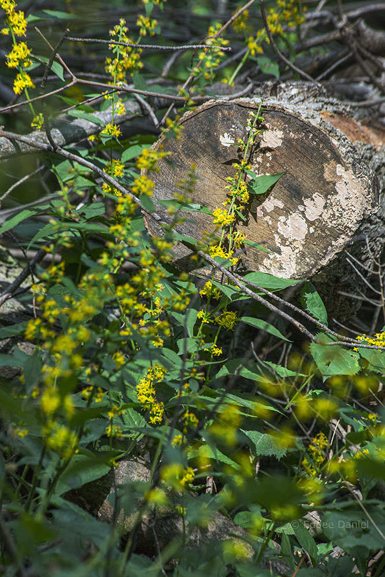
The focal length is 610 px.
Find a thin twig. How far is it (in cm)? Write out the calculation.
Pixel: (145, 45)
Endpoints: (68, 40), (230, 48)
Apparent size = sqrt((230 - 68)^2 + (48 - 40)^2) = 162 px
Real size ≈ 22.2 cm
Depth = focal length * real size / apparent size = 610 * 22.2 / 162 = 83.6 cm
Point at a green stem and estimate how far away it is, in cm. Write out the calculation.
Pixel: (239, 67)
Endpoints: (228, 85), (249, 50)
Apparent size = sqrt((249 - 228)^2 + (85 - 50)^2) = 41 px
Real size ≈ 7.2 cm
Depth = focal length * real size / apparent size = 610 * 7.2 / 41 = 107.1 cm
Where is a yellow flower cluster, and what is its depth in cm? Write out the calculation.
Pixel: (122, 55)
Endpoints: (121, 83), (122, 18)
Apparent size = sqrt((122 - 121)^2 + (83 - 18)^2) = 65 px
Real size ≈ 9.7 cm
Depth = focal length * real size / apparent size = 610 * 9.7 / 65 = 91.0 cm
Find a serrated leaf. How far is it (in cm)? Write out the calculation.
Pixel: (334, 359)
Endpoints: (310, 347), (358, 370)
Apparent size = sqrt((358 - 310)^2 + (370 - 347)^2) = 53 px
Real size ≈ 6.7 cm
Depth = focal length * real size / apparent size = 610 * 6.7 / 53 = 77.1 cm
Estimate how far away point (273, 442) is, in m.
0.757
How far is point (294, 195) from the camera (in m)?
0.825
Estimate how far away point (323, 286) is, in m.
0.859
